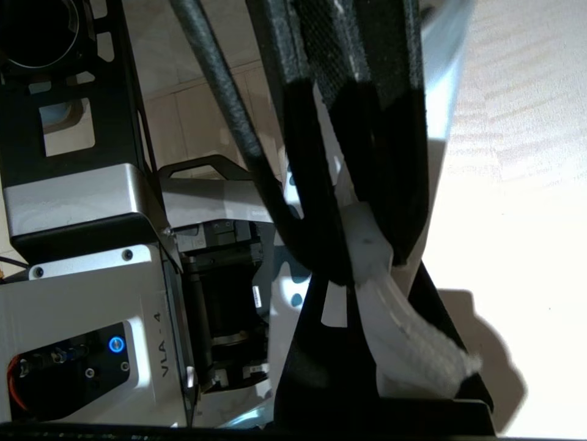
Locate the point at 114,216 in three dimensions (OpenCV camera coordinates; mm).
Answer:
(-188, -4, 434)

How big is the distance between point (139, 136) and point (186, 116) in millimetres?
779

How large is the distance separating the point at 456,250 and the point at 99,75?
17.23 inches

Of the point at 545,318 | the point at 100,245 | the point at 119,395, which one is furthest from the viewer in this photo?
the point at 100,245

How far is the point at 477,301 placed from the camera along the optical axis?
0.692 feet

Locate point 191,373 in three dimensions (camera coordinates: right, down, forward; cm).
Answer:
(-11.7, 17.6, 46.3)

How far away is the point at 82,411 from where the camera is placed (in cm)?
33.5

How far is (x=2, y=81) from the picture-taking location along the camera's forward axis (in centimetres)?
48.8

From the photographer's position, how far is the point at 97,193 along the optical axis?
0.44 m

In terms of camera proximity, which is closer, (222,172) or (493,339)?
(493,339)

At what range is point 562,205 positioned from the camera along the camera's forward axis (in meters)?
0.21

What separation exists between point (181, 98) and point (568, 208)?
1.16 metres

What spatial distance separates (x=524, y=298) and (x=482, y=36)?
156mm

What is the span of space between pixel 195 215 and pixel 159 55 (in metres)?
0.65

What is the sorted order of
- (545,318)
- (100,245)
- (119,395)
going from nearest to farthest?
(545,318) → (119,395) → (100,245)

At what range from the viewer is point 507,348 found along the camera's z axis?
20.3cm

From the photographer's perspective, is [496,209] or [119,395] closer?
[496,209]

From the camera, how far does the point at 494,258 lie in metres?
0.21

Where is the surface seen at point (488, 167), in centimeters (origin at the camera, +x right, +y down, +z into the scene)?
(11.3, -3.1, 21.9)

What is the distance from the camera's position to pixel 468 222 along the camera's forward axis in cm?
21.8

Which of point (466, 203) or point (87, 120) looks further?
point (87, 120)

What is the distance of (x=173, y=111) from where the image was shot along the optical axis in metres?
1.20

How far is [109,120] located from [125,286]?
0.19 meters
